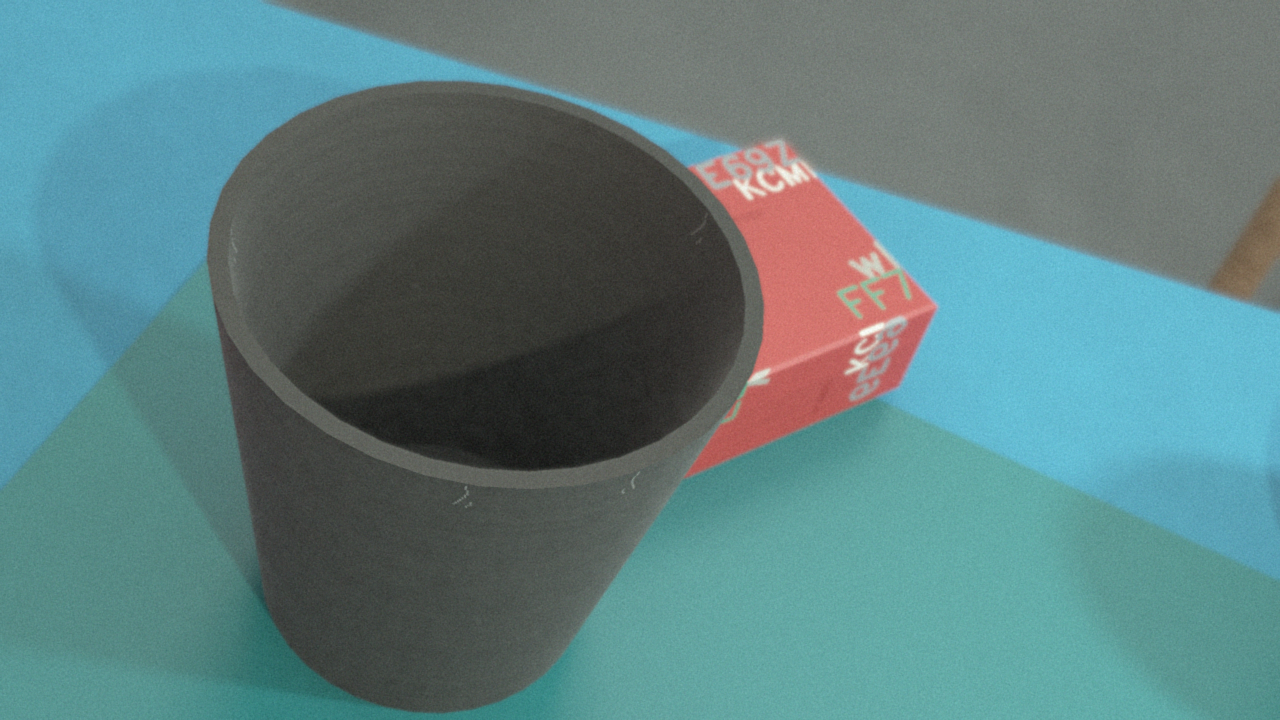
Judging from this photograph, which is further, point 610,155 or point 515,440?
point 515,440

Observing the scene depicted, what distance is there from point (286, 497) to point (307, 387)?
5.0cm

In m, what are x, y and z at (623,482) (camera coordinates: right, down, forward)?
(-0.002, 0.017, 0.251)

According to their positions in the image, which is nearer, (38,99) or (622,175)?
(622,175)

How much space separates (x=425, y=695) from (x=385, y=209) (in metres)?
0.081

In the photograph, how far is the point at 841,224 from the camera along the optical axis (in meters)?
0.373

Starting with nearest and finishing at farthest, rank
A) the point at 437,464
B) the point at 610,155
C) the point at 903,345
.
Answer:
1. the point at 437,464
2. the point at 610,155
3. the point at 903,345

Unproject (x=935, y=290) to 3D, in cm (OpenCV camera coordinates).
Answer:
(6.6, -1.6, 40.7)

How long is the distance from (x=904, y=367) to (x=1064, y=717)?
0.261ft

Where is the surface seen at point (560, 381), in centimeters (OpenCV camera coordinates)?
(-1.4, 0.4, 32.5)

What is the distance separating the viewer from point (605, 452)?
320mm

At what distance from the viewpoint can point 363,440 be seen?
243 millimetres

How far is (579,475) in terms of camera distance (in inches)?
9.72

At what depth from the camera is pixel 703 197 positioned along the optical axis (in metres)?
0.290

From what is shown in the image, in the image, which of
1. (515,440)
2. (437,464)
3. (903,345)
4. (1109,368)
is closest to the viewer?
(437,464)

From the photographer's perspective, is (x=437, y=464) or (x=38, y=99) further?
(x=38, y=99)

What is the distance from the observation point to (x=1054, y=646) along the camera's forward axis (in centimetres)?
34.7

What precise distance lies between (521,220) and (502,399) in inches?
1.54

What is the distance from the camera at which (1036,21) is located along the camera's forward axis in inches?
73.20

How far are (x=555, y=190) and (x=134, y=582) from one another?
0.324 feet

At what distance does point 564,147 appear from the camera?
0.984ft

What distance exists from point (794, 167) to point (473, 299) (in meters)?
0.092

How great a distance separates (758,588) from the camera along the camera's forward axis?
0.341 meters
